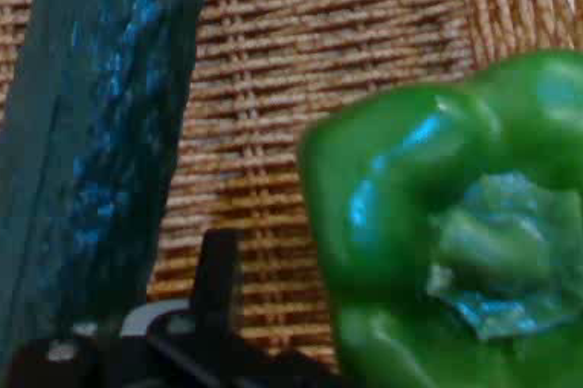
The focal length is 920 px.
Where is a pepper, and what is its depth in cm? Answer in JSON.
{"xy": [515, 251], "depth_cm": 15.5}
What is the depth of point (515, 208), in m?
0.16
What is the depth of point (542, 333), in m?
0.15
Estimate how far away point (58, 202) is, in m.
0.19
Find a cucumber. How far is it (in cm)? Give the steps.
Position in the image: (63, 251)
Edge pixels: (14, 77), (181, 119)
Size in pixels = sqrt((181 - 14)^2 + (119 - 77)^2) = 172 px
Actual size ≈ 3.7 cm
Depth = focal length * actual size / size in pixels = 920 * 3.7 / 172 = 19.8 cm
